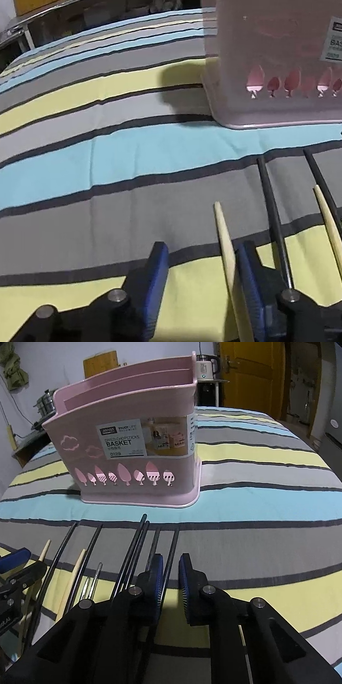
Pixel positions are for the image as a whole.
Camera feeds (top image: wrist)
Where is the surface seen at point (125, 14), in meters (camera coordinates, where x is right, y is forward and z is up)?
(-0.305, 1.275, 0.959)

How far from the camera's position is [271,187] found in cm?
13.7

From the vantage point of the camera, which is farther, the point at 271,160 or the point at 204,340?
the point at 271,160

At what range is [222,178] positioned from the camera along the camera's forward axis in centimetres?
14.5

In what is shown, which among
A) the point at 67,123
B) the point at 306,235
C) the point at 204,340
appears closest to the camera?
the point at 204,340

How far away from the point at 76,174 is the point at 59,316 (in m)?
0.109

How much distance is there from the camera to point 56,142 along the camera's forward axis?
18.8cm

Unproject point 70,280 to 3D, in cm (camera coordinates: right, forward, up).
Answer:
(-5.7, 11.8, -5.9)

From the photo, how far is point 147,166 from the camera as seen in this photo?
159 millimetres

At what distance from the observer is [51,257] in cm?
12.7

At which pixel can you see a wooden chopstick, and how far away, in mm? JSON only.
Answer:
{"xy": [226, 242], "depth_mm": 120}

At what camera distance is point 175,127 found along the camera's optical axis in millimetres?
178

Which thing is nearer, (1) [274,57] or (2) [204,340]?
(2) [204,340]

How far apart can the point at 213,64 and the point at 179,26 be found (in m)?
0.223

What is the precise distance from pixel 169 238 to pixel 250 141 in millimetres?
86

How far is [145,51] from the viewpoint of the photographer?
0.896ft

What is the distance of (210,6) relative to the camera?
0.436 ft

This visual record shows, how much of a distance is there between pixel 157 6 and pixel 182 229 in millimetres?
1584
